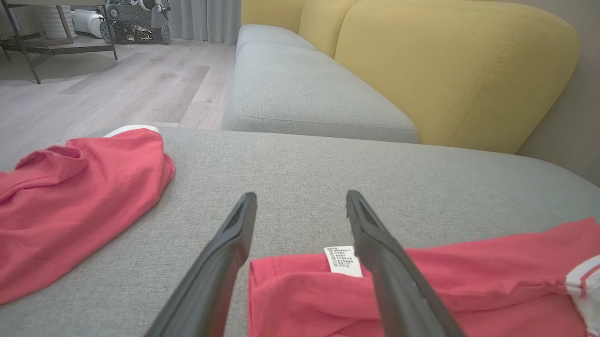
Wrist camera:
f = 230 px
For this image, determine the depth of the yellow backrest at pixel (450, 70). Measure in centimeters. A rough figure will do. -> 63 centimeters
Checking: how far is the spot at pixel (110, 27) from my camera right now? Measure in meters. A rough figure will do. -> 2.13 meters
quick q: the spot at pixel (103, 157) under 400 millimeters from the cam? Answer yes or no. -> yes
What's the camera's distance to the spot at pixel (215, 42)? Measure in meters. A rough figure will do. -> 3.15 meters
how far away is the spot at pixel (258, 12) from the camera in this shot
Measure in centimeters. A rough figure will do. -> 240 centimeters
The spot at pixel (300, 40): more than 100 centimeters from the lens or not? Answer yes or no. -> yes
